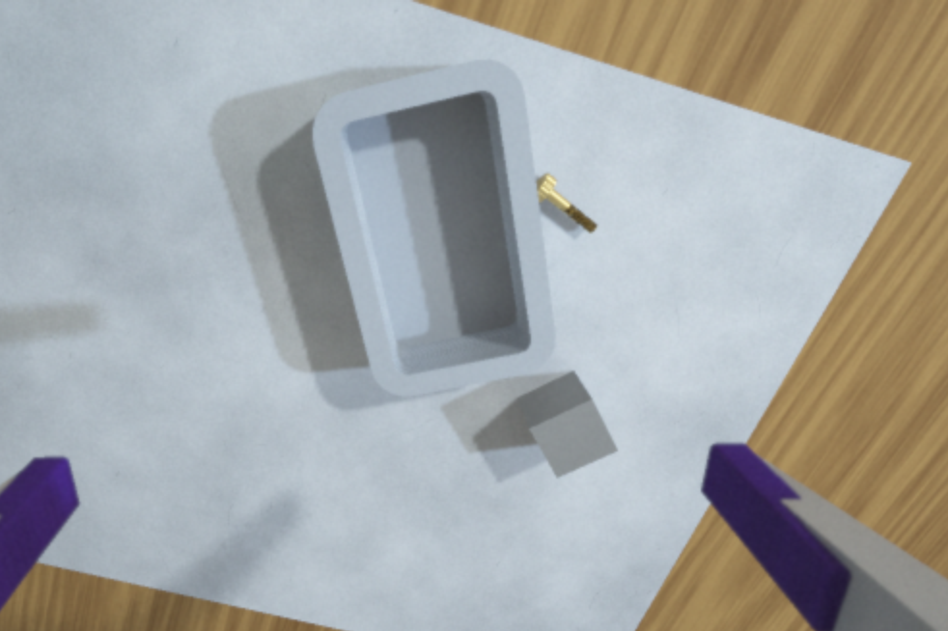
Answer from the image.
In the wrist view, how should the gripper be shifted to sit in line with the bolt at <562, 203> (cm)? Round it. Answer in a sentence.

To line the gripper up with the bolt at <562, 203>, it should move 6 centimetres right and 3 centimetres up.

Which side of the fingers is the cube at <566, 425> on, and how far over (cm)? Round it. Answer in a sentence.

The left-right offset of the cube at <566, 425> with respect to the end effector is 6 centimetres right.

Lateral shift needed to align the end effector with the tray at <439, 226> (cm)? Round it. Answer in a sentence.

The left/right displacement of the tray at <439, 226> relative to the tool tip is 2 centimetres right.

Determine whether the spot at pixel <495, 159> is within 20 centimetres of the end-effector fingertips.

Yep.

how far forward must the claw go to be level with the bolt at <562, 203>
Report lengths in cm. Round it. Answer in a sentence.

The remaining forward travel before the fingers are even with the bolt at <562, 203> is 11 centimetres.

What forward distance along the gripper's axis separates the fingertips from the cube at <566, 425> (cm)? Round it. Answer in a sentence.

Depth-wise, along the approach, the cube at <566, 425> lies in front of the fingers by 10 centimetres.

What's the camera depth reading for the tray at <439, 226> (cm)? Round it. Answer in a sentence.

From where the picture was taken, the tray at <439, 226> is about 21 centimetres away.

